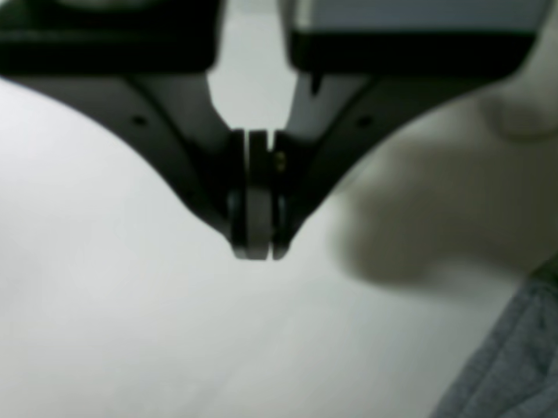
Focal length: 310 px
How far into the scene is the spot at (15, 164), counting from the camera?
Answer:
15.9 cm
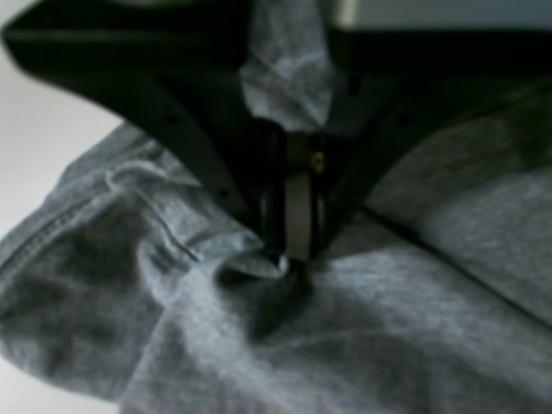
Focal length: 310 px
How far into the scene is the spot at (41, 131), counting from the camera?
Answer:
15.5 cm
